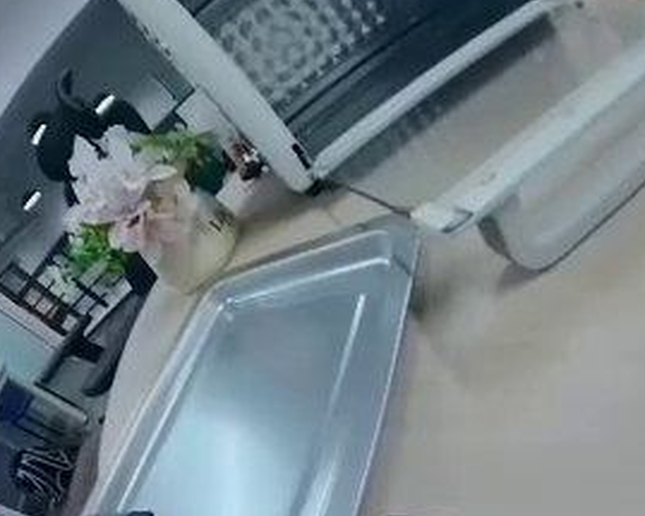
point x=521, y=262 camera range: 153 millimetres
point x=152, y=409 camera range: 256 millimetres
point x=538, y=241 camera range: 150 millimetres
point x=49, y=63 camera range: 2613 millimetres
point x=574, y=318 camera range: 135 millimetres
